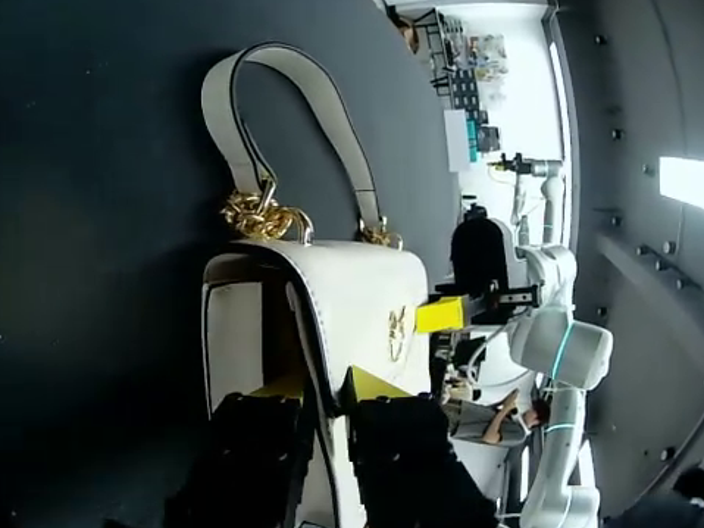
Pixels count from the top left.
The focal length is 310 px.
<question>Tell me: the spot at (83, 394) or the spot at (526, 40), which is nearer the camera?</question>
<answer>The spot at (83, 394), it seems.</answer>
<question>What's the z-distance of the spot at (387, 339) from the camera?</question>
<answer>I'd say 16.4 centimeters.</answer>
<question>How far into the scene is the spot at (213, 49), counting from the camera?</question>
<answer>It's roughly 10.5 centimeters from the lens.</answer>
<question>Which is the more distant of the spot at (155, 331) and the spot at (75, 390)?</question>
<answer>The spot at (155, 331), I'd say.</answer>
